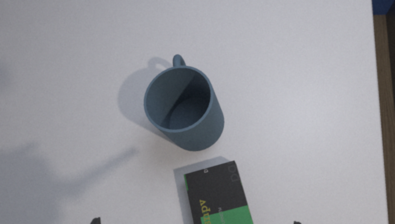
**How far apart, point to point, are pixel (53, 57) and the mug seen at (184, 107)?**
~27.4 cm

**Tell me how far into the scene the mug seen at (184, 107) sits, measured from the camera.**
That's 40.6 cm.

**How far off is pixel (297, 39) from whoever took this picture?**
I'd say 40.9 cm.

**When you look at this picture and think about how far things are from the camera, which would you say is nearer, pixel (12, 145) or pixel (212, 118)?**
Pixel (212, 118) is closer to the camera.

